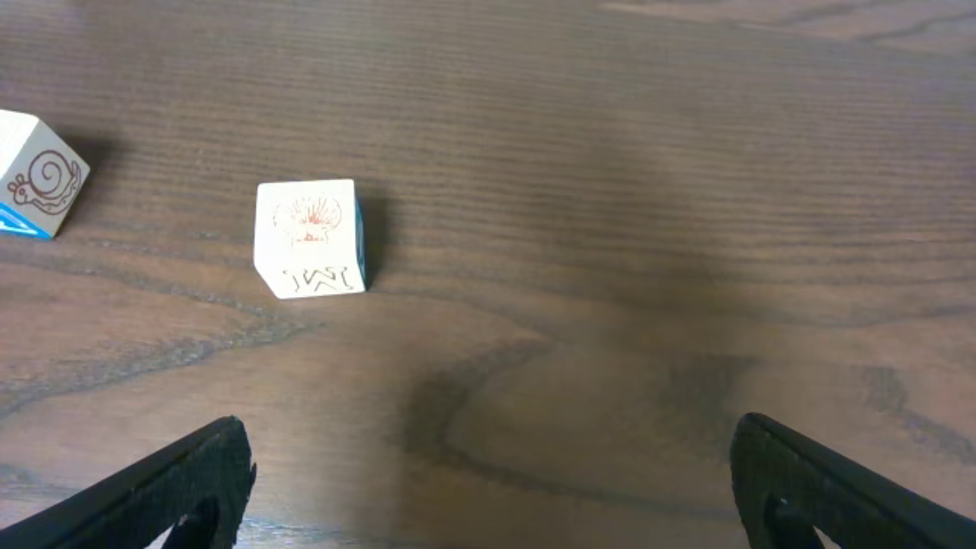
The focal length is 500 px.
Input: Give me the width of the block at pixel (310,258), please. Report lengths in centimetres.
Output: From the image, the width of the block at pixel (310,258) is estimated at 3.2 centimeters.
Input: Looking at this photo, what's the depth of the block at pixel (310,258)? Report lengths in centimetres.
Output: The block at pixel (310,258) is at a depth of 15.0 centimeters.
